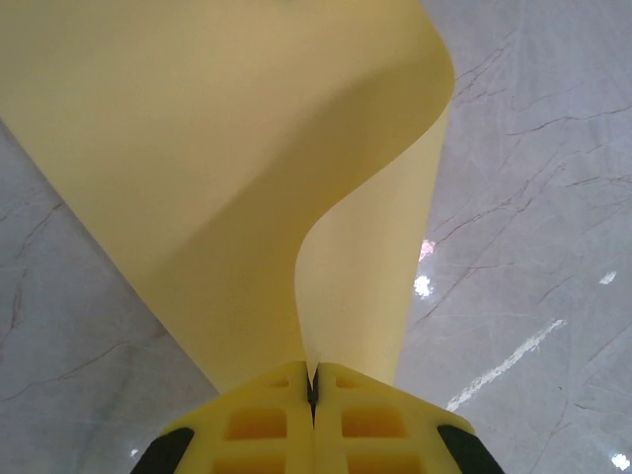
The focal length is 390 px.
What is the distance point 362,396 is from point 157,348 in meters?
0.06

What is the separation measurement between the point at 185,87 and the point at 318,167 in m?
0.04

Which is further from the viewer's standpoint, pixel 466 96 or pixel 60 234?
pixel 466 96

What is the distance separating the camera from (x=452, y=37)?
117mm

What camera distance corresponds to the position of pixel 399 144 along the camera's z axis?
0.10 meters

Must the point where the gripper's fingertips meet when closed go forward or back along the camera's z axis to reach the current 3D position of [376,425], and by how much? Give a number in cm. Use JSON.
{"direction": "back", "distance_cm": 2.1}

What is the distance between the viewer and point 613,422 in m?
0.16

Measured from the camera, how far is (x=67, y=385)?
0.303 feet

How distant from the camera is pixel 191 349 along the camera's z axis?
3.97 inches

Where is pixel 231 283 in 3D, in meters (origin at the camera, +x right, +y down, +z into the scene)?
(-0.020, 0.012, 0.098)

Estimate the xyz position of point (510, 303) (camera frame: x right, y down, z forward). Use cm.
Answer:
(7.1, 2.3, 13.6)

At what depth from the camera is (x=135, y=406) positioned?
0.10 m

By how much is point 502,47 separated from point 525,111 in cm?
2.2

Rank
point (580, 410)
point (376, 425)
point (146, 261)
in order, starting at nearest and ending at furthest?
point (376, 425) → point (146, 261) → point (580, 410)

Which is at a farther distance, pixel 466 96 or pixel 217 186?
pixel 466 96

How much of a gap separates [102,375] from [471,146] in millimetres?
124

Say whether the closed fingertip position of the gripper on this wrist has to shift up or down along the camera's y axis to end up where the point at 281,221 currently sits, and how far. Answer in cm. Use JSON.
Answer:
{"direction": "up", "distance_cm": 3.9}

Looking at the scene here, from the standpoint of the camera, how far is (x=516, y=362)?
0.14 meters

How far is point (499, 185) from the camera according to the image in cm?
12.9

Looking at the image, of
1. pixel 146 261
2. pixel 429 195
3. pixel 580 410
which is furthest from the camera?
pixel 580 410

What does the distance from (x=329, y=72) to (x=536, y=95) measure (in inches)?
3.09

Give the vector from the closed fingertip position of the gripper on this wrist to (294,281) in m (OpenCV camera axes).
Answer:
(-0.005, -0.024, 0.007)

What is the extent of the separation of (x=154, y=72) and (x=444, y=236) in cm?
9.4

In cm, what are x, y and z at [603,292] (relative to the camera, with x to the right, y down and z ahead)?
(11.6, 2.2, 15.2)

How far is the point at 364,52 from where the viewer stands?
3.99 inches

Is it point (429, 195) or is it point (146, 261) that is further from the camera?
point (429, 195)

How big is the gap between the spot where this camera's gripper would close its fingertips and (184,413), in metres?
0.04
